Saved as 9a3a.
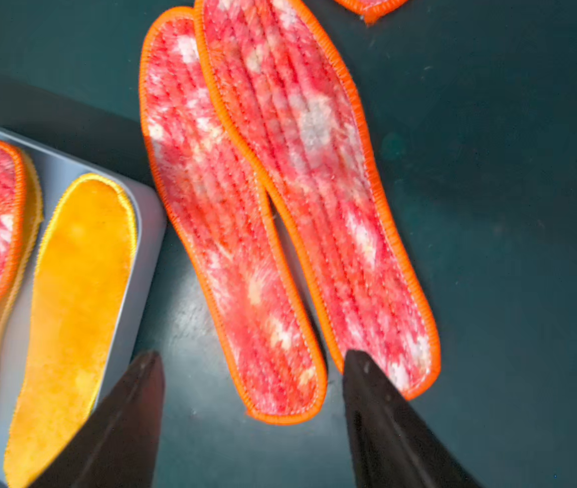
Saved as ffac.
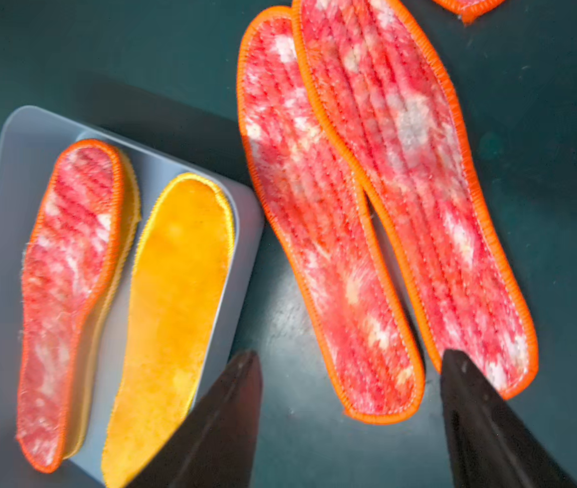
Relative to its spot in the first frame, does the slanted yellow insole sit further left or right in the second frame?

right

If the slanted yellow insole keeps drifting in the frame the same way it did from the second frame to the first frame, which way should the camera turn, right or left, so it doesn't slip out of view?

left

